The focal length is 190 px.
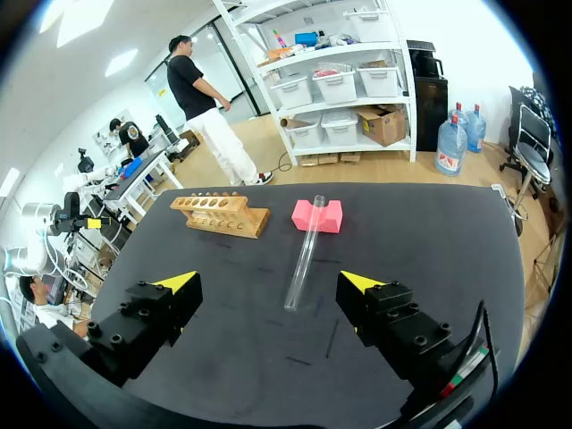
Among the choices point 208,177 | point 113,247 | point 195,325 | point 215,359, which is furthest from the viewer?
point 208,177

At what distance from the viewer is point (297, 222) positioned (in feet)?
1.092

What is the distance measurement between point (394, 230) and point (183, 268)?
44.3cm

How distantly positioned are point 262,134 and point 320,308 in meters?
2.817

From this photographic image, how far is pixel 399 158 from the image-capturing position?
1351mm

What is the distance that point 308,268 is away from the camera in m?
0.290

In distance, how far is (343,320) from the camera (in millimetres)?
213

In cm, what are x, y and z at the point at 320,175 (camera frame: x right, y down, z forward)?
(40.4, -28.2, 160.7)

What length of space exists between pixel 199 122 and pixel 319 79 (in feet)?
3.108

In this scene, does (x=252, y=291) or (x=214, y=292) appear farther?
(x=214, y=292)

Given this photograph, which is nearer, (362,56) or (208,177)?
(362,56)

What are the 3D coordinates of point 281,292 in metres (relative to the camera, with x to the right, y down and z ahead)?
(0.012, 0.134, 0.278)

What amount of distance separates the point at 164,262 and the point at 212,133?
1214mm

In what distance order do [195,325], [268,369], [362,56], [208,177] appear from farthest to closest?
[208,177] → [362,56] → [195,325] → [268,369]

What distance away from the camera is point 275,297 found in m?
0.276

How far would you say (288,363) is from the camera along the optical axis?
19.4 cm

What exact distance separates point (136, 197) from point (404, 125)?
437.0cm

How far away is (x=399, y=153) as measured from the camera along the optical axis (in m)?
1.382

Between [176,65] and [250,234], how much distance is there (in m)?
1.386

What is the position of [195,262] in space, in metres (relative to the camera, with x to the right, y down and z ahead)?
(-0.179, 0.124, 0.390)

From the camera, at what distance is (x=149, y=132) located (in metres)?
3.703

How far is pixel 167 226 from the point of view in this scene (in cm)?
53.8

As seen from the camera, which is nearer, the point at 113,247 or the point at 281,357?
the point at 281,357
